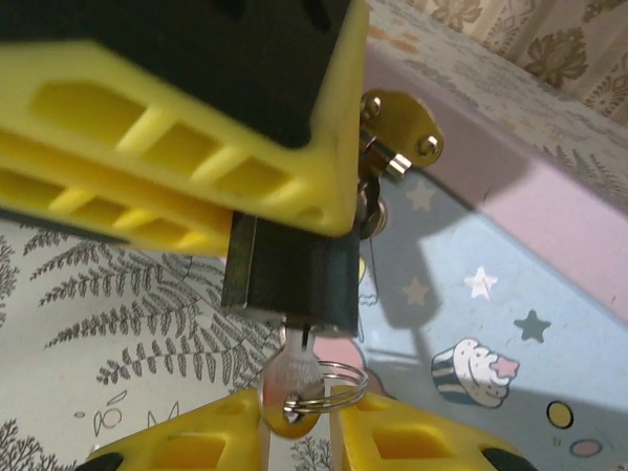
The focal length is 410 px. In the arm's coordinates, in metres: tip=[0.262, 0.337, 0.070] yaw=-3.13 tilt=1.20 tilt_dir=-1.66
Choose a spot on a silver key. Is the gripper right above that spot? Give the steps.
Silver key: at (293, 372)
Spot straight below the gripper: (300, 407)
Offset right in the image ≈ -0.007 m
Offset up in the image ≈ -0.002 m
Image right, in the arm's axes = (cos(yaw), sin(yaw)) = (cos(-3.13), sin(-3.13)) = (-1.000, -0.012)
Image up, in the arm's axes = (-sin(yaw), cos(yaw)) = (0.012, -1.000)
Move = offset right × image right + offset up × image up = -0.007 × (-1.000, -0.012) + (-0.002) × (0.012, -1.000) = (0.007, 0.002) m
Goal = tip + move = (0.262, 0.337) + (0.007, 0.002) = (0.269, 0.339) m
Distance to move = √(0.007² + 0.002²) = 0.007 m
Lined up (within 0.02 m)? 0.007 < 0.02, so yes
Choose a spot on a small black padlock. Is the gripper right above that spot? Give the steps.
Small black padlock: at (293, 273)
Spot straight below the gripper: (300, 407)
Offset right in the image ≈ -0.011 m
Offset up in the image ≈ 0.008 m
Image right, in the arm's axes = (cos(yaw), sin(yaw)) = (cos(-3.13), sin(-3.13)) = (-1.000, -0.012)
Image up, in the arm's axes = (-sin(yaw), cos(yaw)) = (0.012, -1.000)
Move = offset right × image right + offset up × image up = -0.011 × (-1.000, -0.012) + 0.008 × (0.012, -1.000) = (0.011, -0.008) m
Goal = tip + move = (0.262, 0.337) + (0.011, -0.008) = (0.273, 0.329) m
Distance to move = √(0.011² + (-0.008)²) = 0.014 m
Lined up (within 0.02 m)? 0.014 < 0.02, so yes
